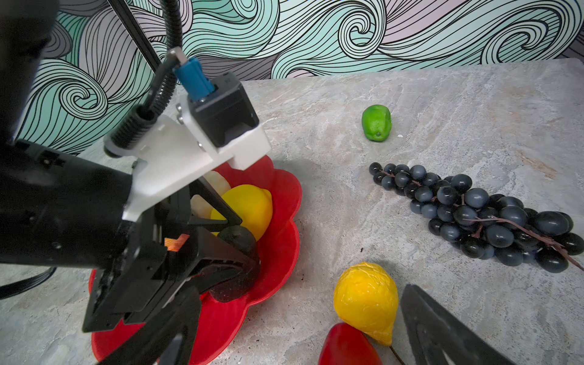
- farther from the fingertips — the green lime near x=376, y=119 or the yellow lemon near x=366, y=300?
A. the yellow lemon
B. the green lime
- B
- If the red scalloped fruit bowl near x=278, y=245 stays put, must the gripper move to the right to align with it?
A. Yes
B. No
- B
